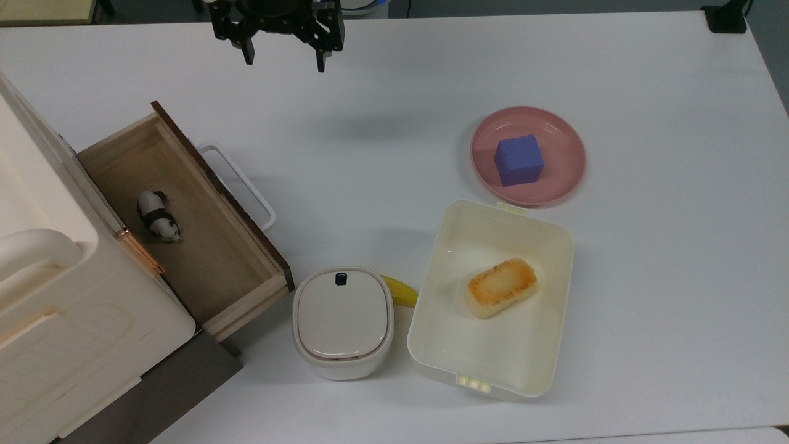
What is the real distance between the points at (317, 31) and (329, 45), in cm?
2.2
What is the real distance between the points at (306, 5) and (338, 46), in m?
0.06
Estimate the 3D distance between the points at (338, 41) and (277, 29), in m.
0.07
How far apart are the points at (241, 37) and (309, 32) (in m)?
0.08
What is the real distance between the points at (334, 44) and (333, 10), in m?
0.05
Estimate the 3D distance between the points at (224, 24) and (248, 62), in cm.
6.4
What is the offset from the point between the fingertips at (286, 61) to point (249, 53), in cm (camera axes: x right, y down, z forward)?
-4.2, -0.6, -1.2
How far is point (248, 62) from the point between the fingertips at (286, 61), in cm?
4.6
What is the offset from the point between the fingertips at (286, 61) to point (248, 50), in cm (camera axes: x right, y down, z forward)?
-4.2, -0.7, -2.1
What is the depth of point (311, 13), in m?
0.60
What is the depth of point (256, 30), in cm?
61.6
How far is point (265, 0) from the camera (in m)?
0.55
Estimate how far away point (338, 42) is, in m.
0.63
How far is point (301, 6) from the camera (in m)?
0.59
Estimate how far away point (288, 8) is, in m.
0.56
